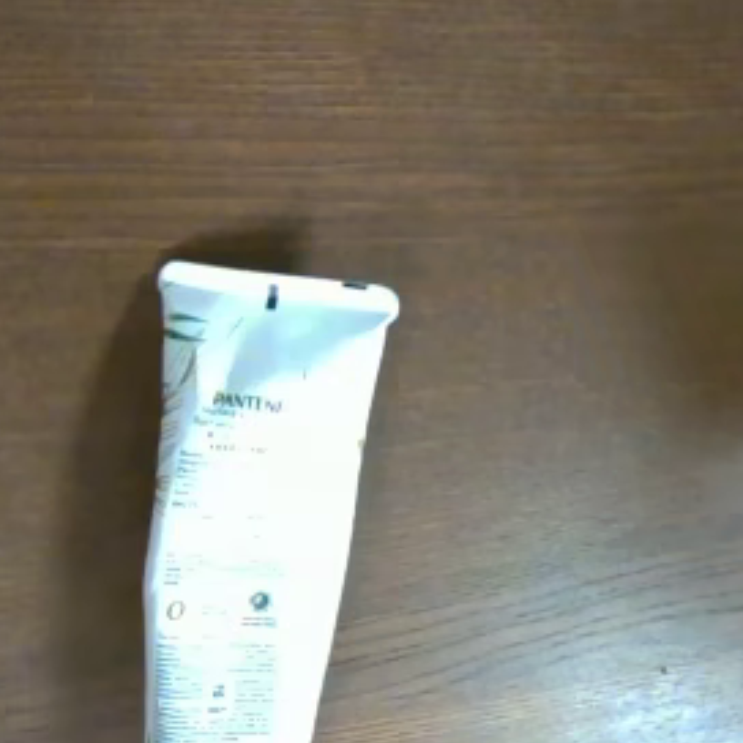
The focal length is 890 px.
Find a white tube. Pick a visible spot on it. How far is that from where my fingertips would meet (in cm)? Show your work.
Where the fingertips would meet: at (390, 666), depth: about 9.5 cm
White tube: at (274, 340), depth: about 26.8 cm
Forward = object depth - fingertip depth = 26.8 - 9.5 = 17.3 cm
Right of the fingertips: about -3.7 cm
Down from the fingertips: about -3.7 cm
Straight-line distance = sqrt(forward^2 + right^2 + down^2) = sqrt(17.3^2 + (-3.7)^2 + (-3.7)^2) = 18.1 cm
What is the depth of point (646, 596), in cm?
35.2
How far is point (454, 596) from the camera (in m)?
0.331
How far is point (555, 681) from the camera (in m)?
0.349
